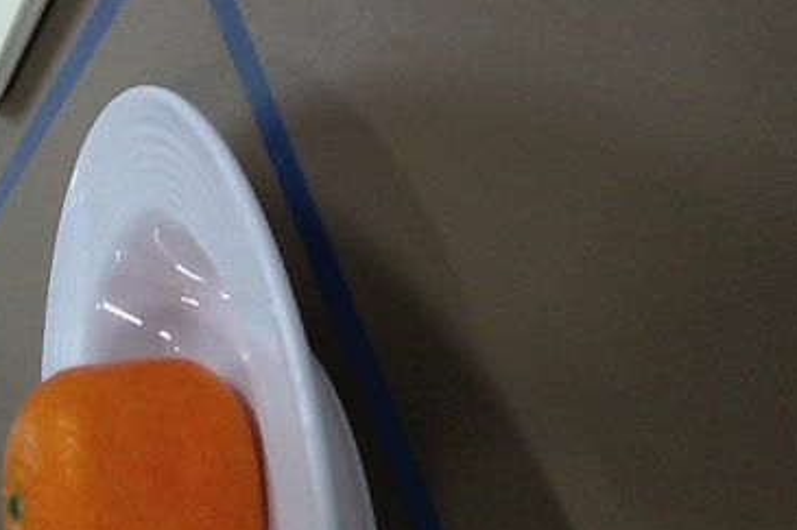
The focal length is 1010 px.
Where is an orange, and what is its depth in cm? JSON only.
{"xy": [132, 489], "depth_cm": 20.0}
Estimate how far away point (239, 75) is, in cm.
26.0
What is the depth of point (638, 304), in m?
0.167
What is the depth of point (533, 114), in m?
0.181
